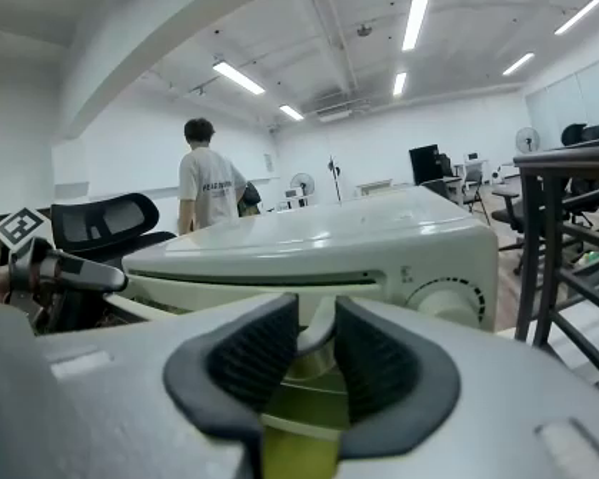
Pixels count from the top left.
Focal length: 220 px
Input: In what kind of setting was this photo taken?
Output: A white-walled indoor workspace
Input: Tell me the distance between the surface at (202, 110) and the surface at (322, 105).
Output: 3.00 meters
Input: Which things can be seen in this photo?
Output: A pale appliance with a dial, dark gripper jaws, office chairs, standing fans, a dark stool and a person in a light T-shirt are in view.
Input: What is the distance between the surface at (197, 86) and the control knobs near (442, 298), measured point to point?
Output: 4.11 meters
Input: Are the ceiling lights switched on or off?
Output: The ceiling lights are switched on.
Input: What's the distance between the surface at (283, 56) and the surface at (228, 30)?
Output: 1.11 meters
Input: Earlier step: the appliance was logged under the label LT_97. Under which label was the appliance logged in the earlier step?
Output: LT_97
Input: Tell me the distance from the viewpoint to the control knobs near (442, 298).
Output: 0.12 meters
